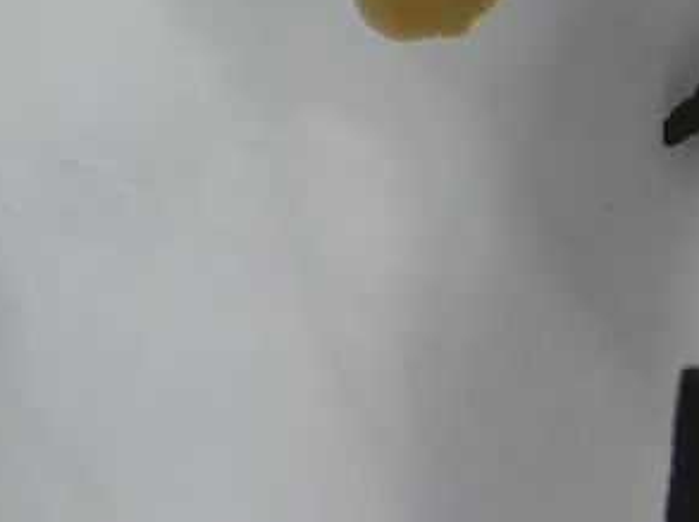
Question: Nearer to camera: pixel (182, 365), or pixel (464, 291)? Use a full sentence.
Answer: Between pixel (182, 365) and pixel (464, 291), the one closer to the camera is pixel (464, 291).

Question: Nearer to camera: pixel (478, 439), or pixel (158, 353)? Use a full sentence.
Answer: Between pixel (478, 439) and pixel (158, 353), the one closer to the camera is pixel (478, 439).

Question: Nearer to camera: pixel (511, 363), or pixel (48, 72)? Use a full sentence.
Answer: Between pixel (511, 363) and pixel (48, 72), the one closer to the camera is pixel (511, 363).

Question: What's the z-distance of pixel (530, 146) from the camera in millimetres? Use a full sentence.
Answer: In this image, the depth of pixel (530, 146) is roughly 344 mm.

